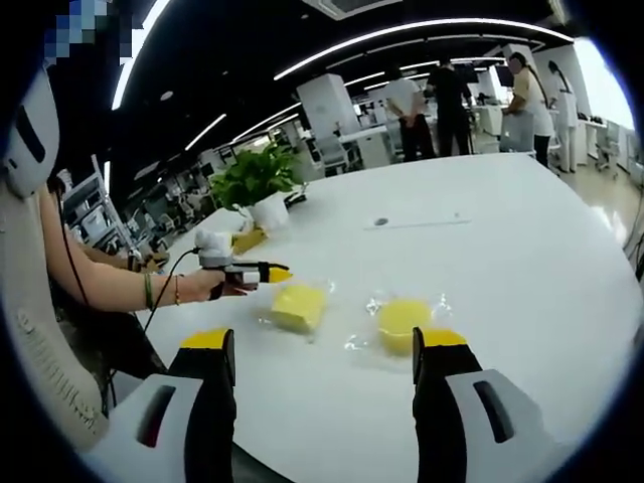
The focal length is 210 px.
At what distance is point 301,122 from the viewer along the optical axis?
517.5 cm

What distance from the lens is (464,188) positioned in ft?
1.846

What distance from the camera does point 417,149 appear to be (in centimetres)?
231.3

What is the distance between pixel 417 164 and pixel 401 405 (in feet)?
3.227

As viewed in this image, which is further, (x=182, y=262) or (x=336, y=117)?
(x=336, y=117)

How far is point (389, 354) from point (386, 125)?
3267 millimetres

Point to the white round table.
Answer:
(523, 242)

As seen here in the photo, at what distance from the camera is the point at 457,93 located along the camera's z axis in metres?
1.751

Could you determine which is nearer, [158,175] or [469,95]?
[469,95]

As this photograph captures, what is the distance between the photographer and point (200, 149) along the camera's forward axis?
5.035m

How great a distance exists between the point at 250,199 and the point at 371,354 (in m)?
0.670

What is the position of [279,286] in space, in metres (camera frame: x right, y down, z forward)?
(-0.108, 0.118, 0.497)

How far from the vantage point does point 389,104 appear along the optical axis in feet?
6.831

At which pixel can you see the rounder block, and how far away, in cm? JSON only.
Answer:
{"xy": [404, 320], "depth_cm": 26.1}

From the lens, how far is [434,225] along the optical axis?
0.473m

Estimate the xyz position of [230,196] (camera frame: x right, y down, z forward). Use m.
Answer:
(-0.356, -0.157, 0.750)

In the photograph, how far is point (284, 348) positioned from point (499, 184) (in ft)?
2.490

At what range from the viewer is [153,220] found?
14.510ft

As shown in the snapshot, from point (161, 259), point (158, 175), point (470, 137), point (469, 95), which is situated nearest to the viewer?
point (161, 259)

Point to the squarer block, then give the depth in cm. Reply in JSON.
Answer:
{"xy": [299, 305], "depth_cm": 36.1}
